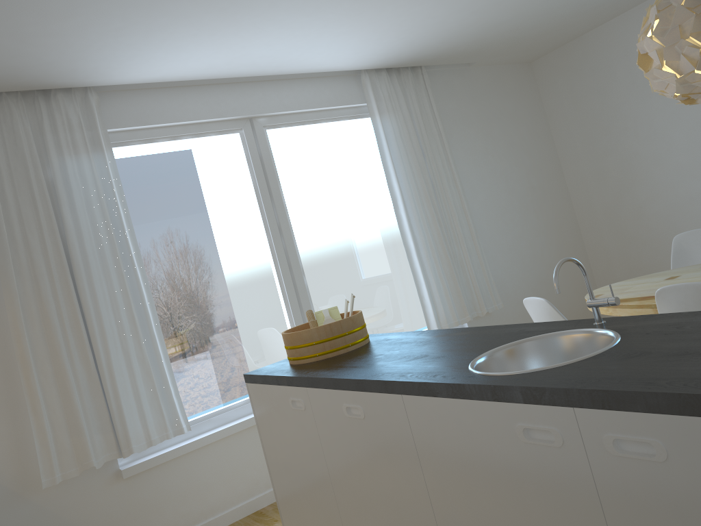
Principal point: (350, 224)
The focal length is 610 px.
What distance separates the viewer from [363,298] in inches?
177

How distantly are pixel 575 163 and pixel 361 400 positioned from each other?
446 centimetres

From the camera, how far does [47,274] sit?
3281 mm

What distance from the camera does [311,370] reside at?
233 centimetres

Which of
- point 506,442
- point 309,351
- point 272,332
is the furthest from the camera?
point 272,332

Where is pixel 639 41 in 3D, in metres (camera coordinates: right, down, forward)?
(1.47, -0.93, 3.08)

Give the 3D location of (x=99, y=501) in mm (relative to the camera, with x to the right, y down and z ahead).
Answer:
(-1351, 1486, 3261)

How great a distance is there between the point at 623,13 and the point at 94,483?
516cm

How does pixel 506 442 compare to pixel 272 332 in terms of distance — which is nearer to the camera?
pixel 506 442

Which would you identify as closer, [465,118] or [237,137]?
[237,137]

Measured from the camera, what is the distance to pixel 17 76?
3166 mm

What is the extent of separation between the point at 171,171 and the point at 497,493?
303 cm

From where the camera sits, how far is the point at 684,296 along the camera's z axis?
7.64ft

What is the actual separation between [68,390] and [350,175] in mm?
2426

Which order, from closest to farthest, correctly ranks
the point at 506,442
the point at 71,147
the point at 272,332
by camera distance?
the point at 506,442
the point at 71,147
the point at 272,332

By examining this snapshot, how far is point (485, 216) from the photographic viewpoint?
5181 mm

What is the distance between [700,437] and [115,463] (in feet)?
10.3

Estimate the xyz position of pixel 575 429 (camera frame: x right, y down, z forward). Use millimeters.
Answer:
(466, 425, 1256)

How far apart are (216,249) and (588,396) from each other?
308 centimetres

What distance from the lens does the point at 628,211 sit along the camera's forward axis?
537cm

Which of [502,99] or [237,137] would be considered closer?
[237,137]

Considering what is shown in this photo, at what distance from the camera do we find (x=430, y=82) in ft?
16.6

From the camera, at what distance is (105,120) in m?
3.66
